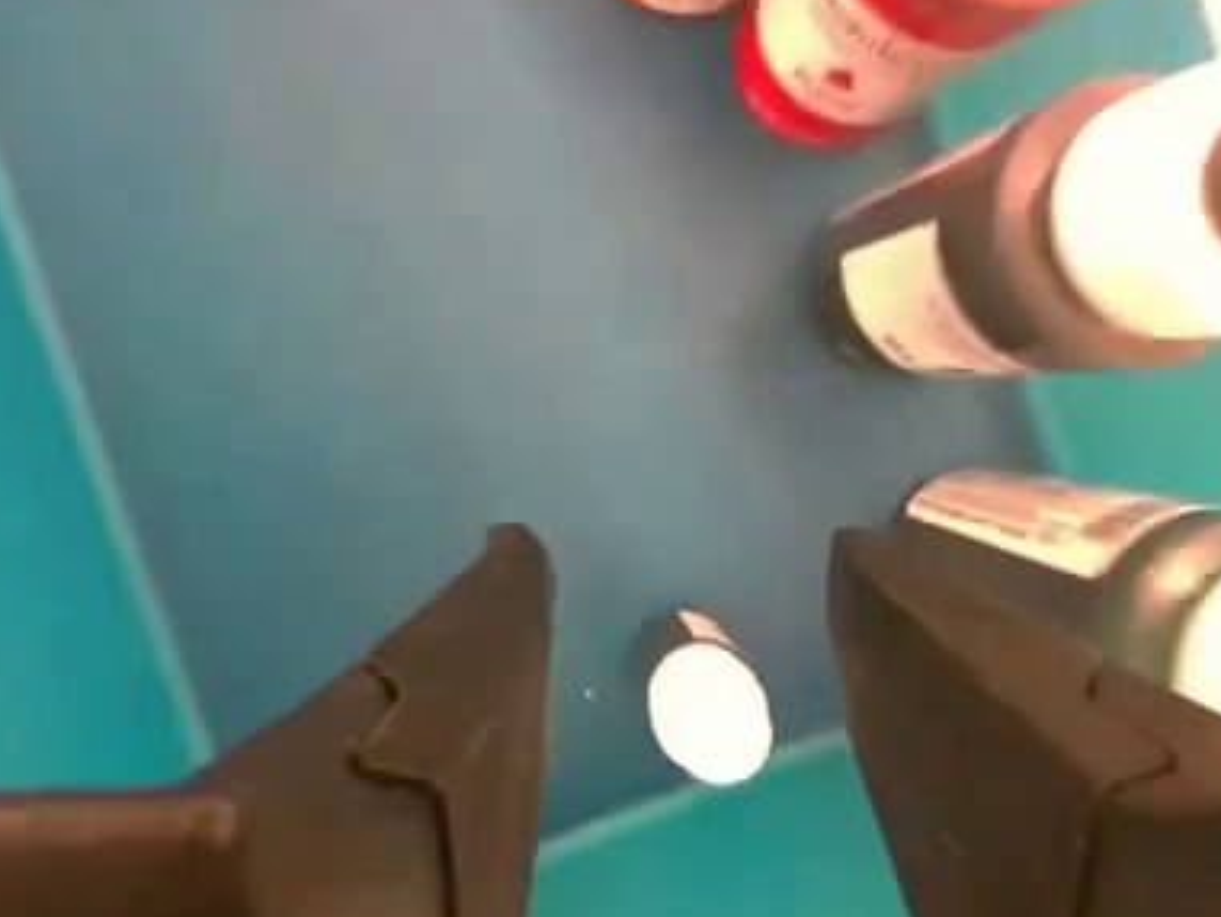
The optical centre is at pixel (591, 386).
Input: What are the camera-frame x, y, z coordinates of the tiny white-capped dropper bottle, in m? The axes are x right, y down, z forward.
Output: (0.017, 0.047, 0.157)
